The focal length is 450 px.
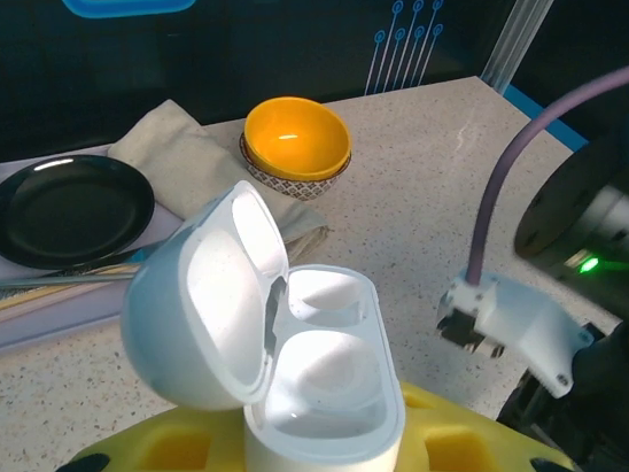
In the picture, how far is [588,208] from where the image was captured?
152 mm

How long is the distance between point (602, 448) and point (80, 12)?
0.52 m

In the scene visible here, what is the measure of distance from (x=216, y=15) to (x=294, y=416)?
0.51m

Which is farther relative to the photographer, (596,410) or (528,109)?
(528,109)

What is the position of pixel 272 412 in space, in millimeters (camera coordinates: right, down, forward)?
(-6, 25, 64)

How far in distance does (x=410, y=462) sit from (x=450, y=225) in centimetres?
48.4

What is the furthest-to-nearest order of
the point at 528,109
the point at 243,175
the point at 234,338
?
1. the point at 528,109
2. the point at 243,175
3. the point at 234,338

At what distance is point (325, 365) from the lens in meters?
0.07

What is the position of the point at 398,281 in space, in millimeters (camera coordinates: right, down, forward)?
(86, 47, 455)

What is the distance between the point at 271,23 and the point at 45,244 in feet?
1.14

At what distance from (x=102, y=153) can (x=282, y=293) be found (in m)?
0.49

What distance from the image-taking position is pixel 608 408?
203 mm

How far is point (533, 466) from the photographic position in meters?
0.06

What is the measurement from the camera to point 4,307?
0.36m

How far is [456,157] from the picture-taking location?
61.3cm

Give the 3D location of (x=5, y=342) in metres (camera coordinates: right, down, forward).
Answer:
(-0.245, 0.085, 0.347)

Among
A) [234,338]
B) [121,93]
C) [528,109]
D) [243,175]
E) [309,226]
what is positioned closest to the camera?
[234,338]

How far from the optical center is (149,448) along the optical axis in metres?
0.07

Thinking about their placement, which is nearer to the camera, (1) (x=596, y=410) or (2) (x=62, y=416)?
(1) (x=596, y=410)

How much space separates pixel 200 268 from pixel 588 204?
0.472 feet

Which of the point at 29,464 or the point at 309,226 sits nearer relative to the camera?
the point at 29,464

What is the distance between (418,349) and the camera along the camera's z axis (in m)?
0.41

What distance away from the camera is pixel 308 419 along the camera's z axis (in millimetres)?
64
